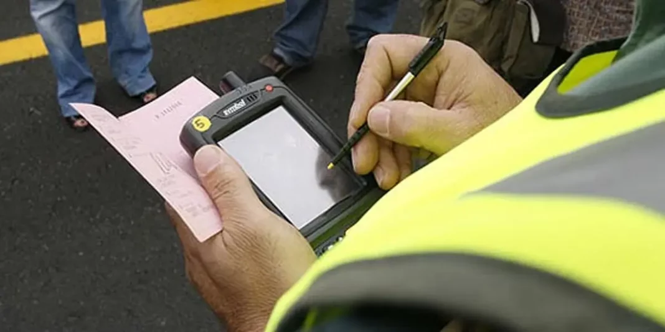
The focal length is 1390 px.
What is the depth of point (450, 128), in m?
0.91
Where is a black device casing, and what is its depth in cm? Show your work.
Pixel: (253, 109)
Opposite edges: (221, 96), (359, 217)
Apparent span = √((359 - 221)² + (217 - 96)²) = 184 px
Real span ≈ 12.4 cm
Depth = focal length × real span / apparent span = 1390 × 12.4 / 184 = 93.7 cm
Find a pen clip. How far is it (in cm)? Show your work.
Pixel: (429, 50)
Opposite edges: (411, 74), (448, 23)
Apparent span = √((448 - 411)² + (74 - 23)²) = 63 px
Real span ≈ 4.2 cm
Depth = focal length × real span / apparent span = 1390 × 4.2 / 63 = 92.7 cm
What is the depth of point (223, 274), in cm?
87.5
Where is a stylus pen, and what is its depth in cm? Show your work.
Pixel: (400, 86)
Opposite edges: (330, 168), (448, 25)
Apparent span = √((448 - 330)² + (168 - 25)²) = 185 px
Real span ≈ 12.6 cm
Depth = focal length × real span / apparent span = 1390 × 12.6 / 185 = 94.7 cm
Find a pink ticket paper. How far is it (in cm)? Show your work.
Pixel: (164, 150)
Opposite edges: (138, 109), (212, 235)
Apparent span = √((212 - 138)² + (235 - 109)²) = 146 px
Real span ≈ 9.4 cm
Depth = focal length × real span / apparent span = 1390 × 9.4 / 146 = 89.5 cm
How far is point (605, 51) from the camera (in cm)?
64.7
